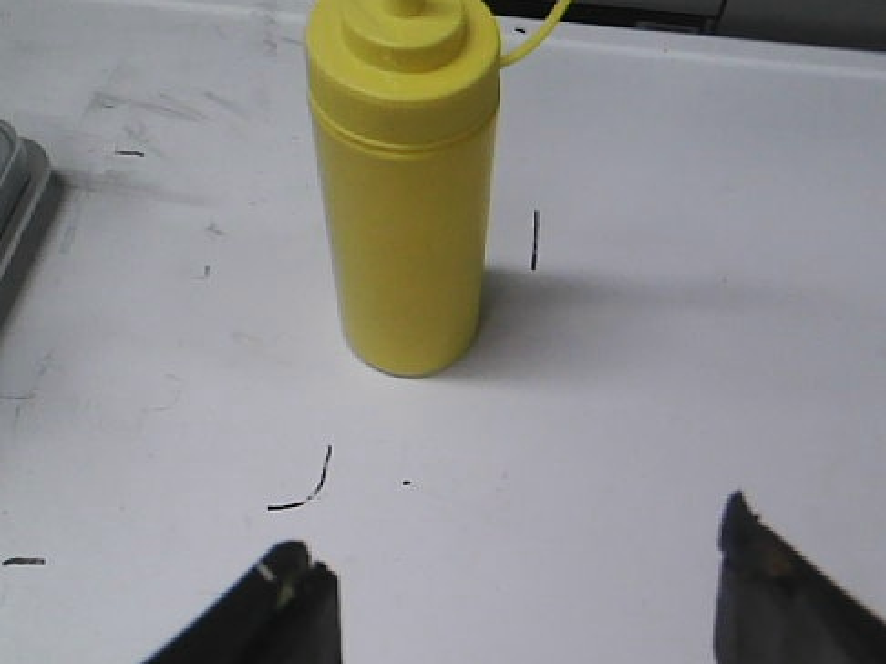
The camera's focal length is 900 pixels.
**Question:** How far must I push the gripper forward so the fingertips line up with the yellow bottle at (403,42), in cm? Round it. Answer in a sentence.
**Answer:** For the fingertips to be even with the yellow bottle at (403,42), the arm must advance 18 cm.

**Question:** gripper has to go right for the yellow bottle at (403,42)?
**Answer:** no

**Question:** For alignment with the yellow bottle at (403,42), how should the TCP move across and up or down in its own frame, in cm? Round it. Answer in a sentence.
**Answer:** The in-plane displacement from the gripper axis to the yellow bottle at (403,42) amounts to 3 cm left and 6 cm up.

